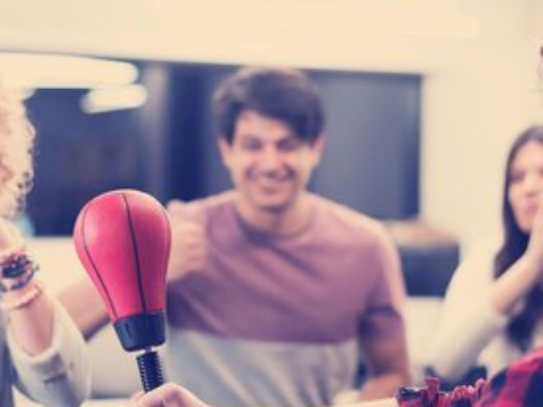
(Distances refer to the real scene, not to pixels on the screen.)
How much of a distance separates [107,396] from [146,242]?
3.06 m

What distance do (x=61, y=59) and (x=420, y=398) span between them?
653cm

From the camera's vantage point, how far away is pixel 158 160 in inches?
322

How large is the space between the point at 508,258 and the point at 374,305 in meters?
0.30

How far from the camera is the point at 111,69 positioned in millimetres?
8085

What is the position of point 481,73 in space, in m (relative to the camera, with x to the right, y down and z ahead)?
(1.30, -0.81, 8.60)

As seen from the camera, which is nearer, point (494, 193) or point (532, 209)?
point (532, 209)

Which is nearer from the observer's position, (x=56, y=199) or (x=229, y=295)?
(x=229, y=295)

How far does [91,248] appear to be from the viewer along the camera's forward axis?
144 centimetres

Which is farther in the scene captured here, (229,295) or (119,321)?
(229,295)

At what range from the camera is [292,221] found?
2.78 meters

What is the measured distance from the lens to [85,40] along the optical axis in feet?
25.4

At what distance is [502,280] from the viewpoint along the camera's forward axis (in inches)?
107

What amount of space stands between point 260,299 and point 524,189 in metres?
0.60

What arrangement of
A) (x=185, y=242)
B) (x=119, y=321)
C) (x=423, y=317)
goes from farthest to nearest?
(x=423, y=317) > (x=185, y=242) > (x=119, y=321)

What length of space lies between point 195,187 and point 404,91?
5.53 feet

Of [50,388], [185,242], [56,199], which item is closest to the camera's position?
[50,388]

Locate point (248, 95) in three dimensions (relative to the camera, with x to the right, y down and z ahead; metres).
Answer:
(-0.05, -0.22, 2.83)

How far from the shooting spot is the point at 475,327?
2.74 m

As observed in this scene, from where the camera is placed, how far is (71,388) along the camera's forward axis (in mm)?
1990

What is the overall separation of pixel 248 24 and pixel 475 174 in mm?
1689

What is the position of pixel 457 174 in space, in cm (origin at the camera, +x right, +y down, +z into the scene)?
(118, -19, 872)

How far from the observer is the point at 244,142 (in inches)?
110
